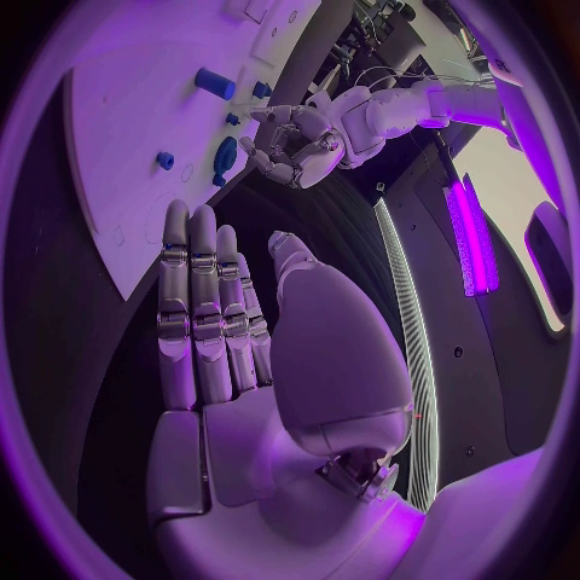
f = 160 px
Point (186, 190) from point (206, 168), distance? Give it in millimeters. A rough figure will do.
49 millimeters
What depth does the camera see point (203, 135) at? Give it in millimeters. A rough figure will do.
166 millimeters
Has point (191, 170) got more than 300 millimeters of space between it and the camera? Answer yes or no.
no
How far does the camera sit from point (174, 168)? Give it in millimeters. A rough figure will do.
150 millimeters
How far is point (148, 257) from me, looking through this camera? Give it in millimeters. A rough figure will do.
182 millimeters
what is distance of point (186, 190) to the camera
Give it in millimeters. A rough figure will do.
203 millimeters
Do you think point (206, 168) or point (149, 261) is closer to the camera?
point (149, 261)
